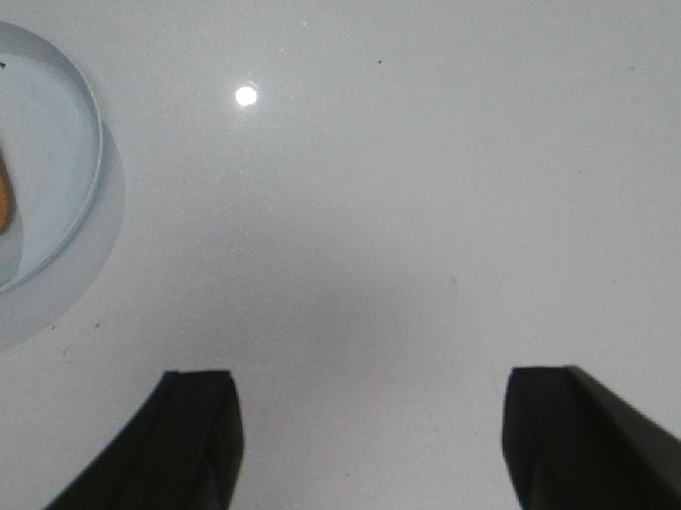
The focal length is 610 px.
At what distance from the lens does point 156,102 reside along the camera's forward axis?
38.2cm

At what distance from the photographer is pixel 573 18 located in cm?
40.1

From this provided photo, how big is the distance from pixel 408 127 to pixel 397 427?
0.585ft

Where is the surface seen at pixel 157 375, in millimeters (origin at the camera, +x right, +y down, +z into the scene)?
(-98, 64, 334)

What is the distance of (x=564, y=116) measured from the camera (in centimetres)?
38.0

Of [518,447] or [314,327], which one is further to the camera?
[314,327]

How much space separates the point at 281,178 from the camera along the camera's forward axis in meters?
0.367

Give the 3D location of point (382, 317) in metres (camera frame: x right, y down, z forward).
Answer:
(0.024, 0.035, 0.344)

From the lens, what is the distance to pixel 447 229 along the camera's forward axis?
14.11 inches

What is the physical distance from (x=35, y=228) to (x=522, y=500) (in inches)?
13.09

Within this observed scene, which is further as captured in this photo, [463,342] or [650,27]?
[650,27]

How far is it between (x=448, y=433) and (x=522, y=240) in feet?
0.388

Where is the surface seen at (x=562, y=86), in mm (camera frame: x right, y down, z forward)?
(140, -107, 386)

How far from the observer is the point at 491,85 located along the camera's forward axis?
386 mm

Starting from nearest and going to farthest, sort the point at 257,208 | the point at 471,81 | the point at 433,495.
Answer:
the point at 433,495 < the point at 257,208 < the point at 471,81

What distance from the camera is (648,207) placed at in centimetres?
36.3

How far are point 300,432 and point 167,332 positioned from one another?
9.1 centimetres

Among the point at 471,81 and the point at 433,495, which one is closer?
the point at 433,495

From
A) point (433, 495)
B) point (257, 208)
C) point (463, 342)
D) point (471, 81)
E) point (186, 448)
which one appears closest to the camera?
point (186, 448)

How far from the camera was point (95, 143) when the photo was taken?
14.66 inches

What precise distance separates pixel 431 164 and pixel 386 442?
16.3 cm

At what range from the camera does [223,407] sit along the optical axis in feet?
0.335

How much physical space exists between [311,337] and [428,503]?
0.344ft
